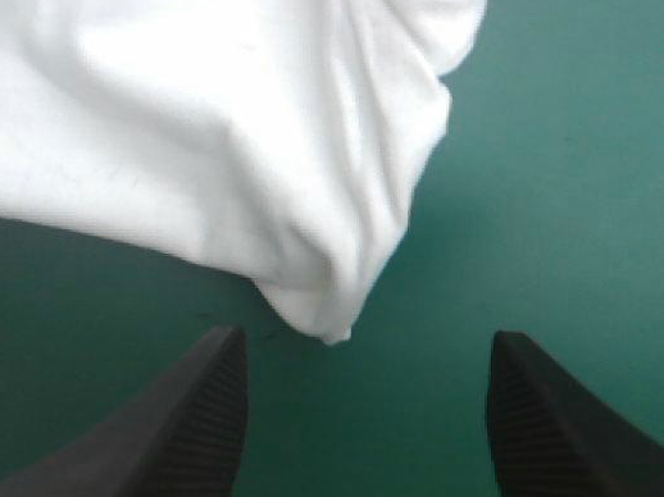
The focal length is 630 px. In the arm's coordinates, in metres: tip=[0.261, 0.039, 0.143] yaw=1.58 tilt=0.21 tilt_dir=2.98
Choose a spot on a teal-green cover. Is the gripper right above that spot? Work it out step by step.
Teal-green cover: pixel (595, 123)
Where the gripper would land: (360, 306)
Error right in the picture: about 0.066 m
Error up in the picture: about 0.048 m
Picture right, in the arm's axes = (cos(yaw), sin(yaw)) = (cos(1.58), sin(1.58)) = (-0.009, 1.000)
Picture up, in the arm's axes = (-sin(yaw), cos(yaw)) = (-1.000, -0.009)
Move = error right * picture right + error up * picture up = 0.066 * (-0.009, 1.000) + 0.048 * (-1.000, -0.009) = (-0.049, 0.066) m
Goal = tip + move = (0.261, 0.039) + (-0.049, 0.066) = (0.212, 0.105) m
Distance to move = sqrt((-0.049)^2 + 0.066^2) = 0.082 m
Lined up (within 0.02 m)? 0.082 >= 0.02, so no
